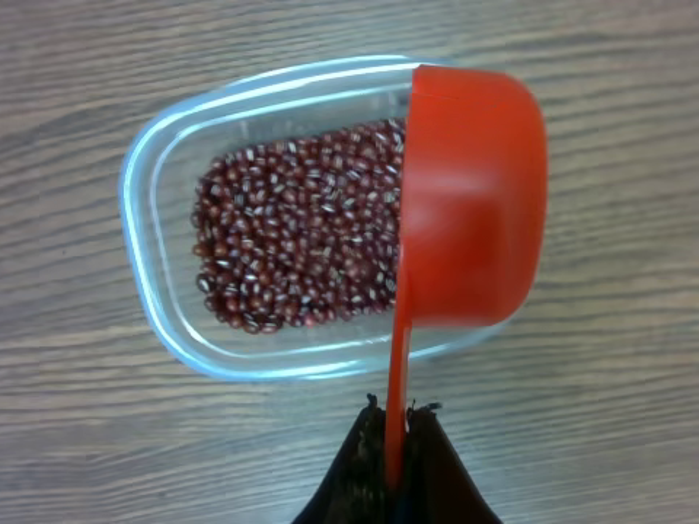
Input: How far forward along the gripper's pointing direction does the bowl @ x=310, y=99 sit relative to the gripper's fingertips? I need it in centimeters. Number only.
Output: 11.9
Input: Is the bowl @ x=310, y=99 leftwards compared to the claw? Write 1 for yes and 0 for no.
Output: 1
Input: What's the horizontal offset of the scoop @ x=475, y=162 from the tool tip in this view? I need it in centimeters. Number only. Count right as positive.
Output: +1.3
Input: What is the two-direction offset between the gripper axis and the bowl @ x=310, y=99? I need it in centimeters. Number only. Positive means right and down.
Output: -3.8, -5.2
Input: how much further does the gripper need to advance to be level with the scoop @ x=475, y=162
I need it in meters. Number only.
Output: 0.022
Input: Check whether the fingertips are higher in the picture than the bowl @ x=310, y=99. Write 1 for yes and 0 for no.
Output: 0
